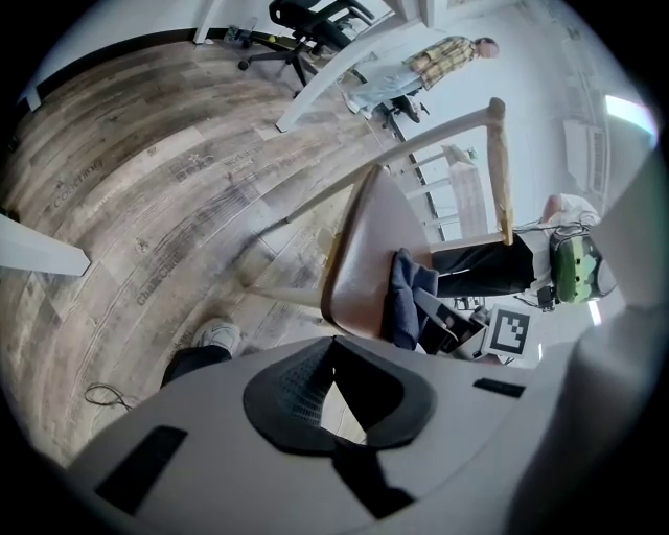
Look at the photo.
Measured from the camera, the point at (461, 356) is 6.0 in away.
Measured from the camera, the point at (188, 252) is 14.2 in away.
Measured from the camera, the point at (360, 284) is 7.3 in away.
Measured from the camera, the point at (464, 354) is 5.9 in away.
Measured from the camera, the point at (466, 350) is 5.9 in away.
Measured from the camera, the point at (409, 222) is 13.4 in away.
